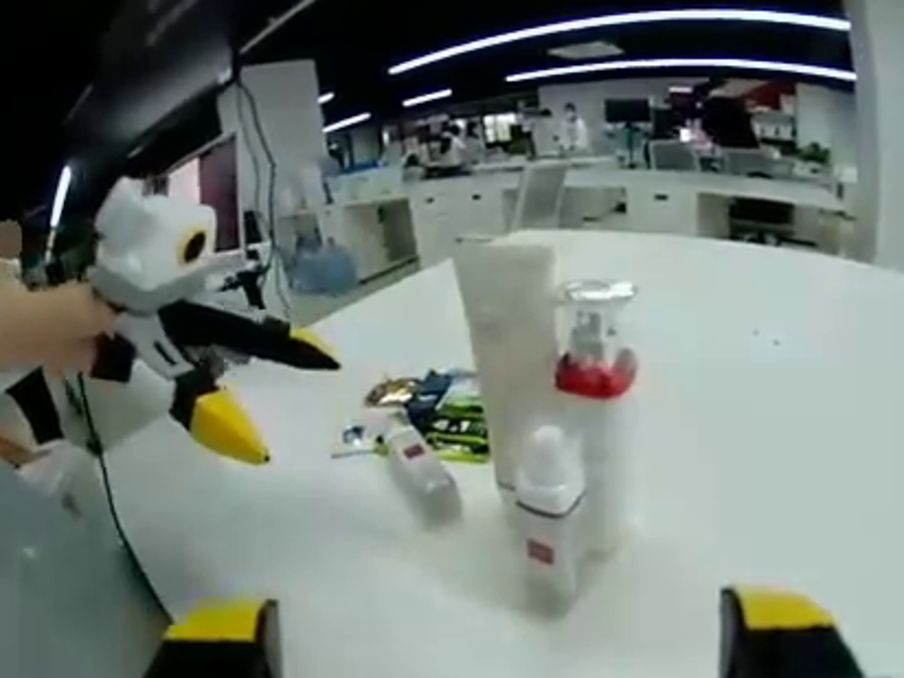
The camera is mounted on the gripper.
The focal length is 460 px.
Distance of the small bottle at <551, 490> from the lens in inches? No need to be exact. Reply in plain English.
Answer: It's 8 inches away.
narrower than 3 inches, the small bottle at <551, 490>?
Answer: yes
